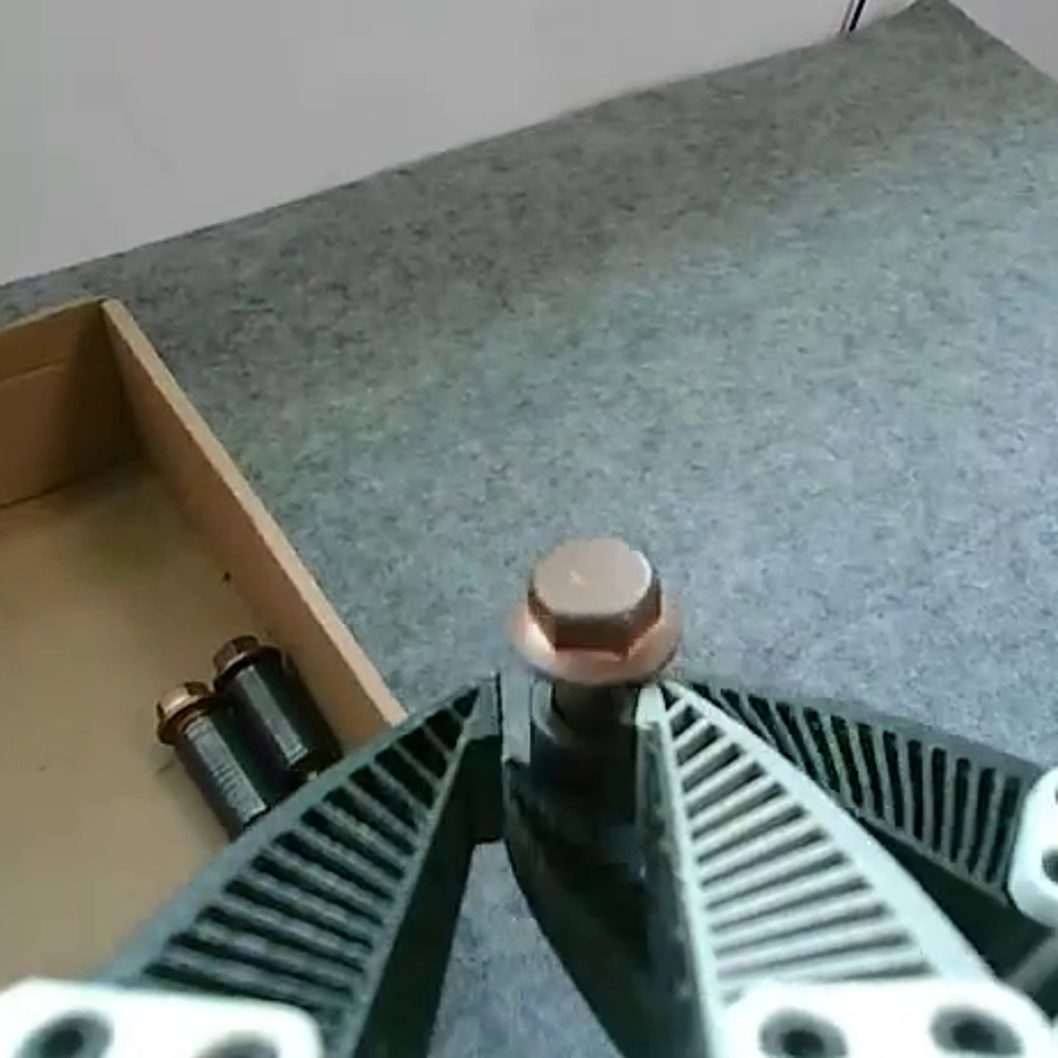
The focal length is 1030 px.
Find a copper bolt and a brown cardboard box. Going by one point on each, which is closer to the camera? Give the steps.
Copper bolt: at (593, 625), depth ≈ 11.1 cm
Brown cardboard box: at (74, 549), depth ≈ 33.4 cm
Depths: 11.1 < 33.4
Answer: copper bolt
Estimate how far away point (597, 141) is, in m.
0.51
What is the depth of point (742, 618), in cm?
33.8
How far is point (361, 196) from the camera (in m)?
0.46
